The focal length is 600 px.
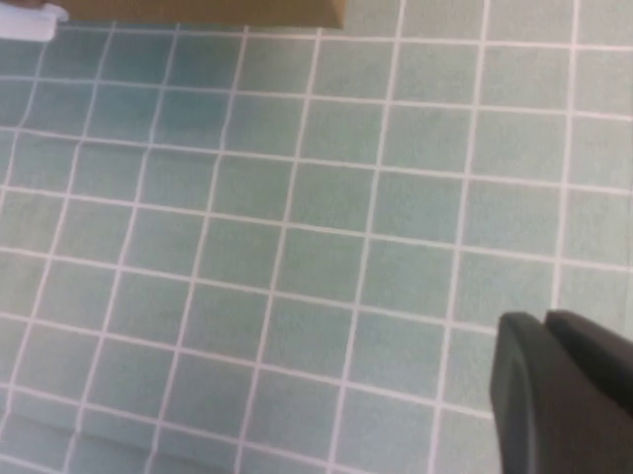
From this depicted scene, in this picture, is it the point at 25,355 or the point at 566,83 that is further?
the point at 25,355

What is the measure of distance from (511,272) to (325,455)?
13.1cm

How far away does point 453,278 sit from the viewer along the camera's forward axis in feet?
1.010

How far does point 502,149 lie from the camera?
0.320 metres

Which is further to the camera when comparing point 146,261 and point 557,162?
point 146,261

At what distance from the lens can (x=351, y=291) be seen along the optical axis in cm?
31.9

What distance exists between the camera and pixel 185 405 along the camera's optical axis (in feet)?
1.063

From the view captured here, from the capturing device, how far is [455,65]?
339 millimetres

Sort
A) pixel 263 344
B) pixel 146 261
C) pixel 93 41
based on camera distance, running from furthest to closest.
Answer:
pixel 93 41, pixel 146 261, pixel 263 344

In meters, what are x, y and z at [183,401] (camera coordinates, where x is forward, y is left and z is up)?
(0.325, 0.068, -0.085)

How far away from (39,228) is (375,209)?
21.0 cm

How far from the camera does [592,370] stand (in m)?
0.079

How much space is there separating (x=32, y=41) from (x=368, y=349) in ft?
1.029

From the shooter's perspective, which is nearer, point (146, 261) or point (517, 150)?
point (517, 150)

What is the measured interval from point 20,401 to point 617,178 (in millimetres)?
347

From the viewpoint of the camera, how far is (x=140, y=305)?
0.345 metres

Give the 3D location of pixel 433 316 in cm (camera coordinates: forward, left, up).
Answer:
(30.5, -6.4, -3.7)

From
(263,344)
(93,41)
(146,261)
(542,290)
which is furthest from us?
(93,41)

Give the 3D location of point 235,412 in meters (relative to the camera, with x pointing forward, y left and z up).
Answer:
(0.317, 0.038, -0.089)

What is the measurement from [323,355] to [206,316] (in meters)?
0.071

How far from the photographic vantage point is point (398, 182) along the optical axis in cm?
32.9

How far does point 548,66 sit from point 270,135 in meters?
0.158

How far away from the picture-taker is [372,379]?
0.305m
